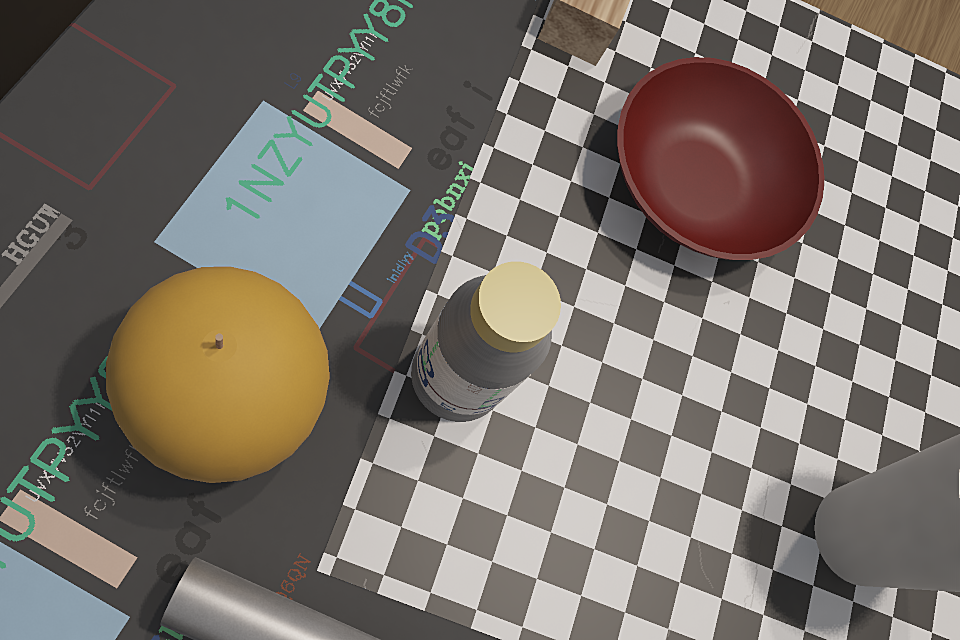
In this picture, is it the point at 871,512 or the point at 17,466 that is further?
the point at 871,512

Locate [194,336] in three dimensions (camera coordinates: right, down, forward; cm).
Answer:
(-9.9, 0.6, 33.7)

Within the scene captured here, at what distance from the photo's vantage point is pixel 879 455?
0.472 metres

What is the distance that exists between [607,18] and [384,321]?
185 millimetres

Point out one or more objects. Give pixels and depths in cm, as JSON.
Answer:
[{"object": "bowl", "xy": [720, 159], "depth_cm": 49.9}]

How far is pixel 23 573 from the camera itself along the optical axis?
369 mm

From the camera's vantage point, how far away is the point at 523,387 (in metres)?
0.439

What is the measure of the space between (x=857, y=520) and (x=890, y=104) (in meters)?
0.252

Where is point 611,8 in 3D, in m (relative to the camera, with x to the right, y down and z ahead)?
(0.064, -0.152, 0.476)

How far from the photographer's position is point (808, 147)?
0.484 meters

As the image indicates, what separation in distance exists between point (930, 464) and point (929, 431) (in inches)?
4.73

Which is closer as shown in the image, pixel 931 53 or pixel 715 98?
pixel 715 98

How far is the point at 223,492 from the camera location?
395 millimetres

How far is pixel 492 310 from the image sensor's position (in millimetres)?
338

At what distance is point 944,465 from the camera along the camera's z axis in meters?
0.362

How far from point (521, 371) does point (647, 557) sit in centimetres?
12.3

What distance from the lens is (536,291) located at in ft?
1.129

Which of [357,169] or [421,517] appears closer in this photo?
[421,517]
